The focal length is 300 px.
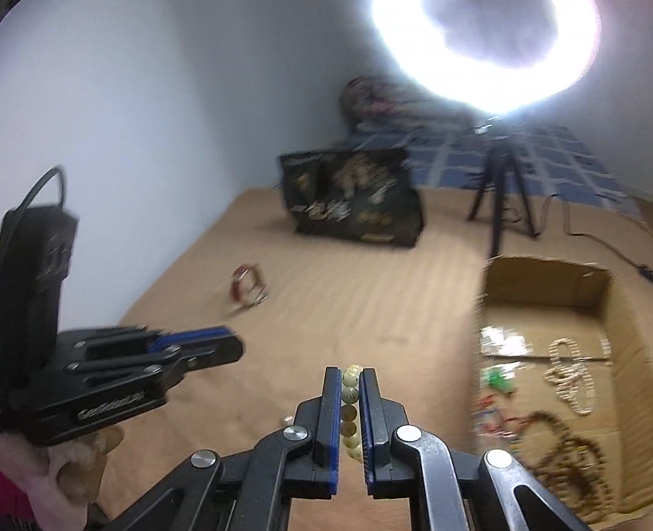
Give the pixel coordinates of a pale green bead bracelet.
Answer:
[349, 396]

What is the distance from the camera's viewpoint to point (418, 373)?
0.870 feet

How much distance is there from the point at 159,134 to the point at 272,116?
386 mm

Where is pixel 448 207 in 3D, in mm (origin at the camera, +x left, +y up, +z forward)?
(-222, 112, 506)

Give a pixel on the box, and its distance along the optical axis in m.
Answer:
(552, 277), 0.257 m

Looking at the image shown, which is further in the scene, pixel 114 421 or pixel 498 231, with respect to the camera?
pixel 498 231

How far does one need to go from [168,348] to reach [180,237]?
0.551m

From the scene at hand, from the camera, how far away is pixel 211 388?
31.1 centimetres

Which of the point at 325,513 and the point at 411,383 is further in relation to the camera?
the point at 411,383

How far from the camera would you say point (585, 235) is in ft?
1.175

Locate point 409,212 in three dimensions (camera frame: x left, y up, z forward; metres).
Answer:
(-0.115, 0.076, 0.401)

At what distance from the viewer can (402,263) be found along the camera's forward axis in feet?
1.337

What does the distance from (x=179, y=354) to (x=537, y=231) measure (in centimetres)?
50.9

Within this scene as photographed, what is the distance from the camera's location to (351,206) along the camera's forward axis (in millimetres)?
455

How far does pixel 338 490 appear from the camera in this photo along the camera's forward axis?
19.2 centimetres

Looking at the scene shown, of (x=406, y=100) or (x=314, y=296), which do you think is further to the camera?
(x=406, y=100)

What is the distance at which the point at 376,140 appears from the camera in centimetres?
102.1

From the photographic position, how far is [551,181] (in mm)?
551

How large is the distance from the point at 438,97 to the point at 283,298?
987mm
